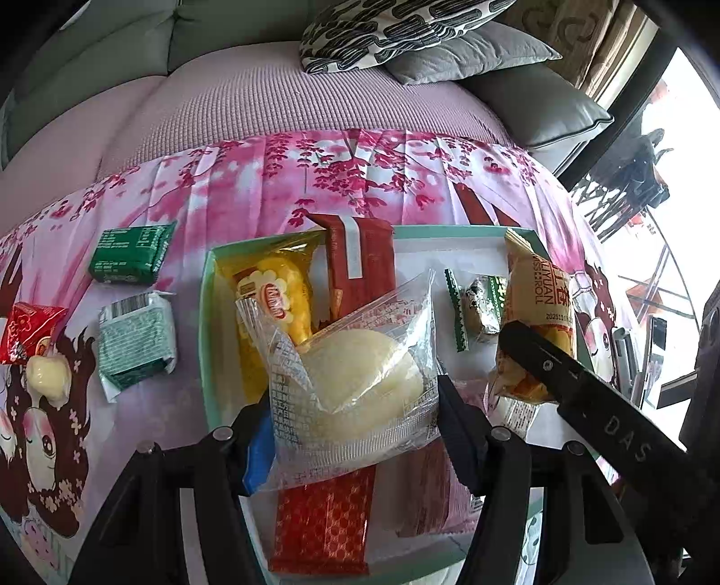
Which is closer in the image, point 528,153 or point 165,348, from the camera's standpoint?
point 165,348

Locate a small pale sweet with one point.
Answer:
(47, 378)

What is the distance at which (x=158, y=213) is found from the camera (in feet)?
0.644

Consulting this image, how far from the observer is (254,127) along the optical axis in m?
0.271

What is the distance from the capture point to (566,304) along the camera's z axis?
0.122 m

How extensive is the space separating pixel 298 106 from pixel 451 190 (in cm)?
23.4

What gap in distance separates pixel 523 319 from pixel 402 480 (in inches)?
4.81

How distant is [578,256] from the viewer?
0.930 feet

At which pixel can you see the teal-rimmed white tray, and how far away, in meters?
[207, 315], 0.148 meters

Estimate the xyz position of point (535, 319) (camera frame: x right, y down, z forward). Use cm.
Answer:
(9.5, 0.5, 12.7)

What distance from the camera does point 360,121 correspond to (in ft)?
0.998

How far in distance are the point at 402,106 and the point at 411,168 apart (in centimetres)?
16.0

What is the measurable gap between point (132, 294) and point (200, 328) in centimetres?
9.6

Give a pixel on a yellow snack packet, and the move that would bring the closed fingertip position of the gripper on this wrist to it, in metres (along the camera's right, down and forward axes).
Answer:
[274,296], offset (-0.042, -0.041, 0.004)

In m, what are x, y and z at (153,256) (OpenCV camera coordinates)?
(-0.155, -0.040, 0.164)

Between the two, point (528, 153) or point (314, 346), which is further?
point (528, 153)

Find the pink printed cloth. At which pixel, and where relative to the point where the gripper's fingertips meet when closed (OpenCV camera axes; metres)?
[314,179], offset (-0.042, -0.159, 0.111)

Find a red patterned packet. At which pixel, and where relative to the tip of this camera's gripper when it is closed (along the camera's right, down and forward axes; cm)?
(324, 527), offset (-2.0, 9.1, -0.8)

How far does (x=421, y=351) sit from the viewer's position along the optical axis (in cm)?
10.7

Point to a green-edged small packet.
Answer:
[481, 306]

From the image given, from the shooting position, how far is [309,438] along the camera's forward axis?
8.9 centimetres

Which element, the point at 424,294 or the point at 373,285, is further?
the point at 373,285

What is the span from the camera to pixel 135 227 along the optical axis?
0.536 ft
